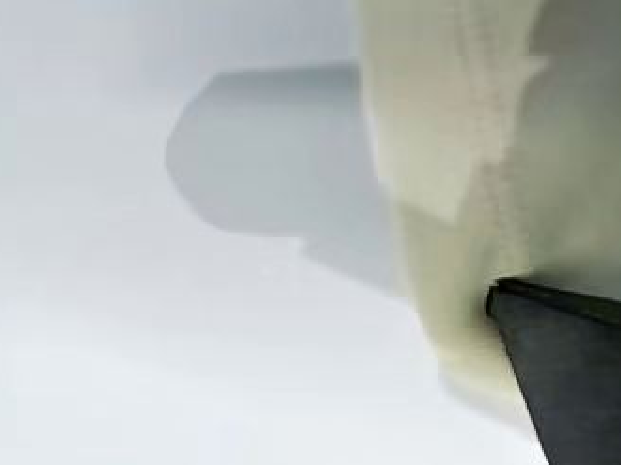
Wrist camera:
Between the point at x=253, y=202 and the point at x=448, y=307, which is nearer the lens? The point at x=448, y=307
Between the point at x=309, y=290 and the point at x=552, y=405, which is nearer the lens? The point at x=552, y=405
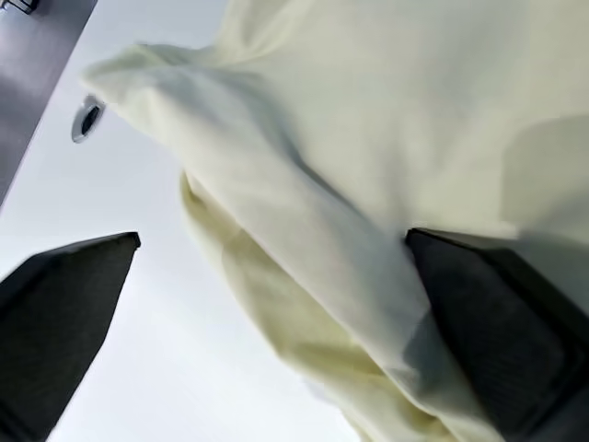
Between the point at x=222, y=56 and the point at x=366, y=171, which is nearer the lens? The point at x=366, y=171
Between the point at x=486, y=405 and the point at x=229, y=44, which is nearer the lens? The point at x=486, y=405
